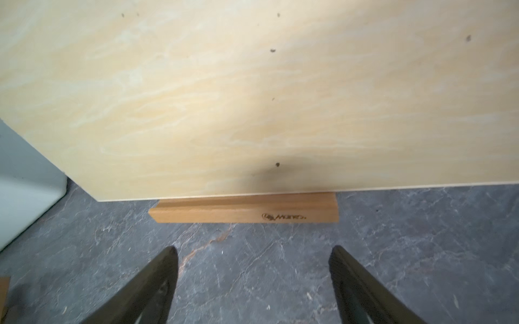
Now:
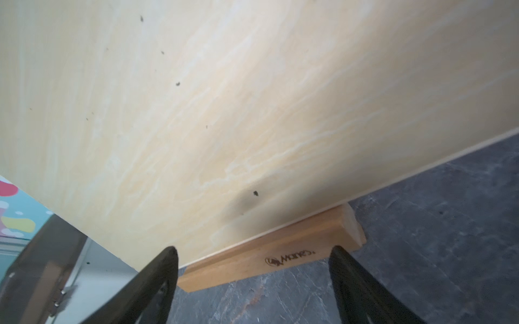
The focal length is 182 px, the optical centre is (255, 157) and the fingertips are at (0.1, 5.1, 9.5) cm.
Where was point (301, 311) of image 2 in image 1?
[264, 251]
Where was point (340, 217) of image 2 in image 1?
[333, 200]
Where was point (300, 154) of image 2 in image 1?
[332, 151]
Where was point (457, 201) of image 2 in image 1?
[387, 206]
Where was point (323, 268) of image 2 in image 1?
[289, 226]
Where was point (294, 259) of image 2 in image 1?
[286, 219]
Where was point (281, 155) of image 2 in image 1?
[319, 147]
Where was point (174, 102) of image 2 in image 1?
[256, 63]
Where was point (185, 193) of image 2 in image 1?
[206, 141]
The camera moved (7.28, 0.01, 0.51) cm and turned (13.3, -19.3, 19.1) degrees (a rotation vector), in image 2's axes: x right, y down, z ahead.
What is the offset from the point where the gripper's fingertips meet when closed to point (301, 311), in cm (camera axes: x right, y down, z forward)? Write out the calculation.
Match in image 1: (264, 251)
Lens distortion: small
With the camera's turn undone = (264, 251) rotated by (-13.3, 19.3, -19.1) degrees = (386, 306)
Parallax in x = 386 − 301 = 85 px
Pixels from centre = 386 − 255 = 131 px
Depth = (focal length × move right − pixels from centre × move ahead) / parallax = (182 × 7.28 − 131 × 0.51) / 85 = (1324.96 − 66.81) / 85 = 1258.15 / 85 = 14.8 cm
Right of the camera ≈ 3.8 cm
Down from the camera ≈ 11.8 cm
Offset = (right, down, depth) − fingertips = (3.8, 11.8, 14.8) − (0.1, 5.1, 9.5) = (3.7, 6.7, 5.3) cm
Between the fingers? no
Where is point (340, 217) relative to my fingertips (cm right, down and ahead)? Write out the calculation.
Match in image 1: (333, 200)
Lens distortion: small
With the camera's turn undone = (333, 200) rotated by (-13.3, 19.3, -19.1) degrees = (456, 215)
Parallax in x = 456 − 340 = 116 px
Pixels from centre = 456 − 255 = 201 px
Depth = (focal length × move right − pixels from centre × move ahead) / parallax = (182 × 7.28 − 201 × 0.51) / 116 = (1324.96 − 102.51) / 116 = 1222.45 / 116 = 10.5 cm
Right of the camera ≈ 5.0 cm
Down from the camera ≈ 3.2 cm
Offset = (right, down, depth) − fingertips = (5.0, 3.2, 10.5) − (0.1, 5.1, 9.5) = (4.9, -1.9, 1.0) cm
Between the fingers? no
